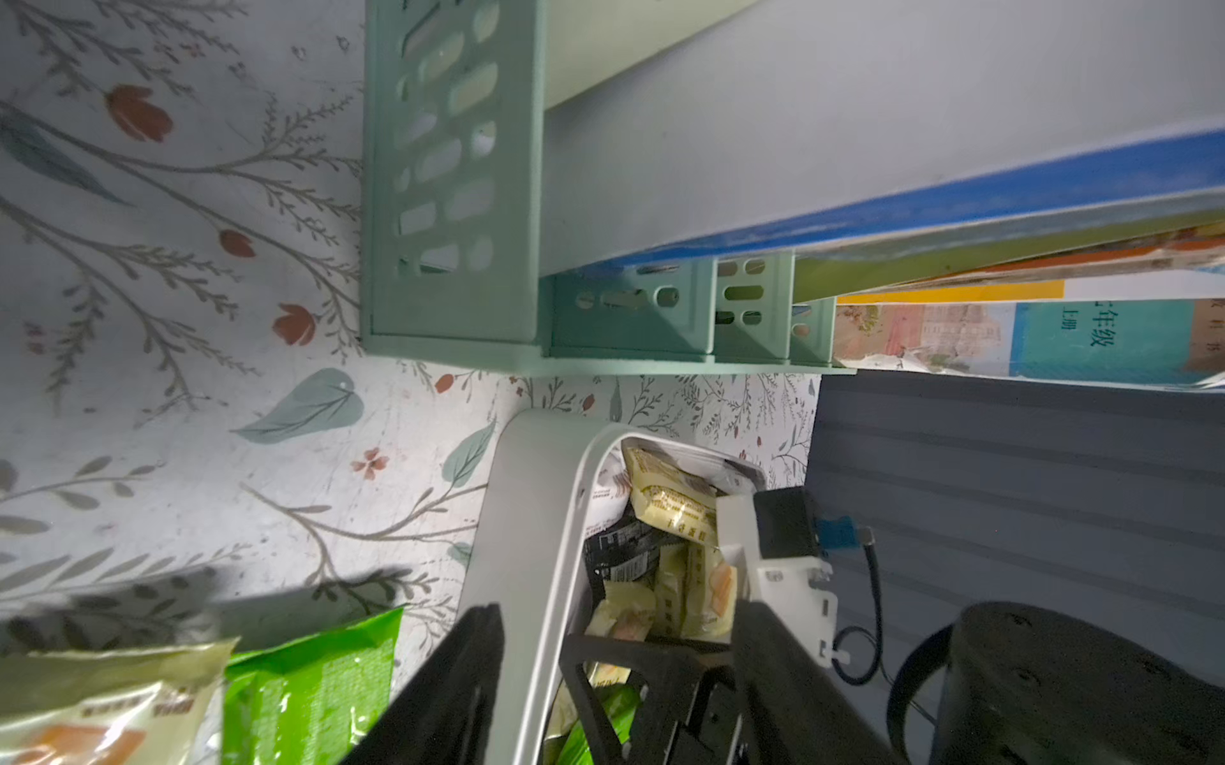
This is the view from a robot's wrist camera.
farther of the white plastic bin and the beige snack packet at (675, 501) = The beige snack packet.
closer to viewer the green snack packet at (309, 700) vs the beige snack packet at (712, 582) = The green snack packet.
